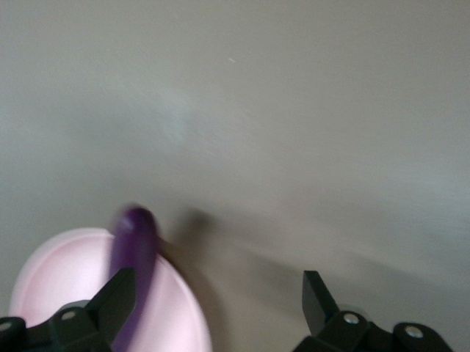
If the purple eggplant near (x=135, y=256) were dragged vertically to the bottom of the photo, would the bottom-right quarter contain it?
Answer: No.
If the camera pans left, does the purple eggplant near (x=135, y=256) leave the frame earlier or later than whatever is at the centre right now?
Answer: Later.
